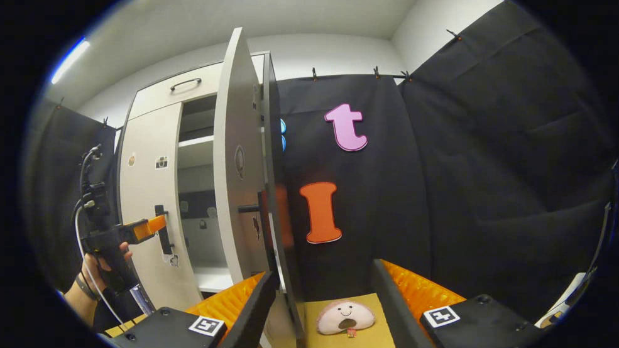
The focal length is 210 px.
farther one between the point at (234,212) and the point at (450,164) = the point at (450,164)
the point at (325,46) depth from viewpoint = 1254 mm
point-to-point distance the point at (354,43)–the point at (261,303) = 1776 mm
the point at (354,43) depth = 1264 mm
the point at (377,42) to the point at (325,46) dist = 460 mm
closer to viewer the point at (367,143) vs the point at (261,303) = the point at (261,303)
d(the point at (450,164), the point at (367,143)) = 315 mm
